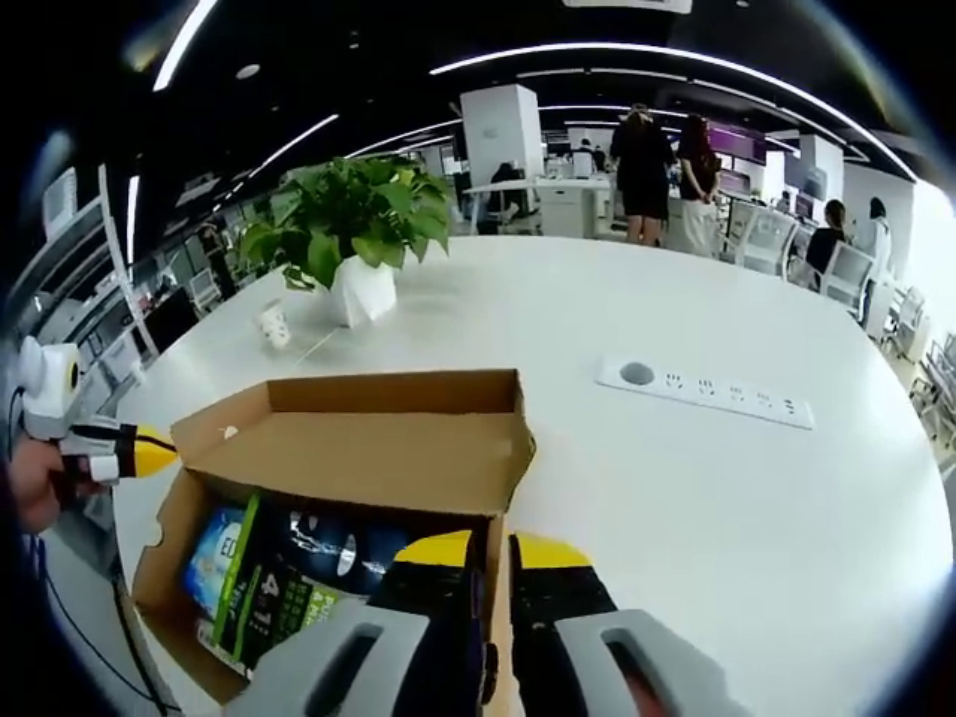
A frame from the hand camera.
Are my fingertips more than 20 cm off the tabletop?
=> nope
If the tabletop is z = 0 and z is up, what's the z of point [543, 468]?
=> about 0.0 cm
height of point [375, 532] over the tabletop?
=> about 7.3 cm
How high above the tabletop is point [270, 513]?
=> about 7.3 cm
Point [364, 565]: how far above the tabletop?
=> about 7.2 cm
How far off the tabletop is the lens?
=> about 22.6 cm
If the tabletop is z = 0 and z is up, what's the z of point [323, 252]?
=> about 16.5 cm
